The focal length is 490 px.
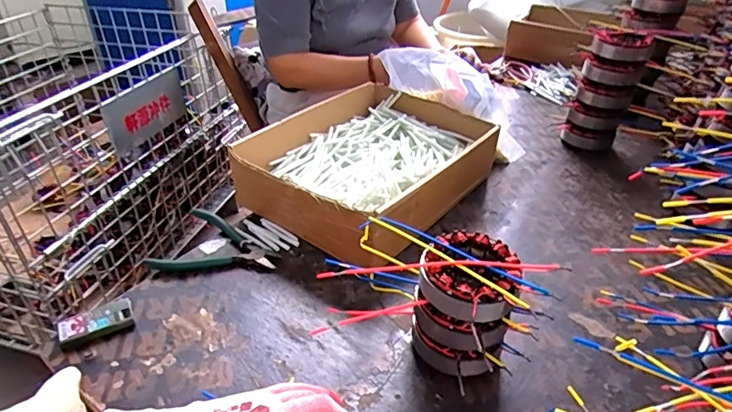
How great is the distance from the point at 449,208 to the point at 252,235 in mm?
267

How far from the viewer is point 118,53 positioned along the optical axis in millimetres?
1470

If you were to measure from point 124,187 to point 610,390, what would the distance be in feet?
3.188

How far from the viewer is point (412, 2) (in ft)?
3.735

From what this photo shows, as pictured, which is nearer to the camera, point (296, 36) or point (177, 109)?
point (296, 36)

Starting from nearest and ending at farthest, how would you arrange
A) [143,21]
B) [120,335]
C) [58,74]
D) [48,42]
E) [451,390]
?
1. [451,390]
2. [120,335]
3. [143,21]
4. [48,42]
5. [58,74]

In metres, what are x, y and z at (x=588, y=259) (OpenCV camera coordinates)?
(0.277, 0.067, 0.606)

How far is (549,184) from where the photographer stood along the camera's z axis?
0.743m

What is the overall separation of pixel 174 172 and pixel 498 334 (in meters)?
1.006

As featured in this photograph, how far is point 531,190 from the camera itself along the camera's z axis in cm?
73.1

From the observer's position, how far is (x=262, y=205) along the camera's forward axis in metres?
0.632

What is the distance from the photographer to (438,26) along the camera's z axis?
70.41 inches

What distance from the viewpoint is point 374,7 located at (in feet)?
3.460

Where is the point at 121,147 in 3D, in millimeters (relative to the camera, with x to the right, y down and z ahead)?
(-535, -129, 1064)

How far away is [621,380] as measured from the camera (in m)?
0.459

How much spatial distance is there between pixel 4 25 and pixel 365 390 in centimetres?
152.7

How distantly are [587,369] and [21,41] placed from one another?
5.727 feet

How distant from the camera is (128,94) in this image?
3.336ft

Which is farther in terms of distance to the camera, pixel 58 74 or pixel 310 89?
pixel 58 74

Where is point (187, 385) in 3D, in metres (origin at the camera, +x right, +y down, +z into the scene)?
(-0.162, 0.163, 0.442)

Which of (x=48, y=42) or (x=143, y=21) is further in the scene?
(x=48, y=42)

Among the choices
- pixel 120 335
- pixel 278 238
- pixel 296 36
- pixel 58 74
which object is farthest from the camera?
pixel 58 74

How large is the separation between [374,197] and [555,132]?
0.460 metres
